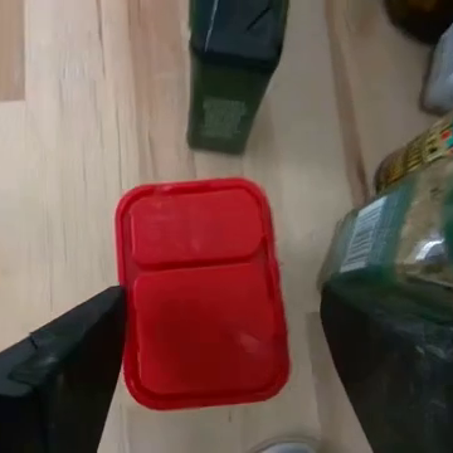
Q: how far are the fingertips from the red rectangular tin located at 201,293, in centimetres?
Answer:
0.5 centimetres.
